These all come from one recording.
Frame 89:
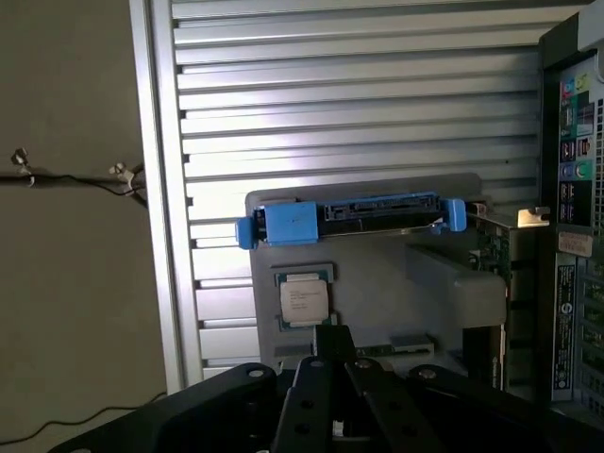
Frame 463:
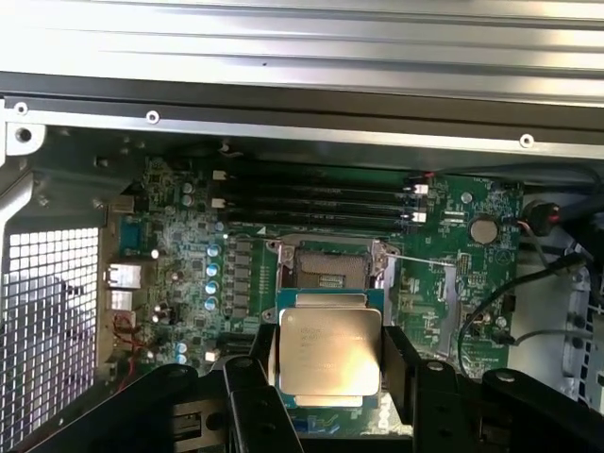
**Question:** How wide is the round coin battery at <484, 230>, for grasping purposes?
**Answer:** around 2.3 cm

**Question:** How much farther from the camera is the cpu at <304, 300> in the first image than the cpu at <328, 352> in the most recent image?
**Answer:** 19.4 cm

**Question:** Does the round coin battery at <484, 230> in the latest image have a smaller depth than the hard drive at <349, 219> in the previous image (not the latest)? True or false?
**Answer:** false

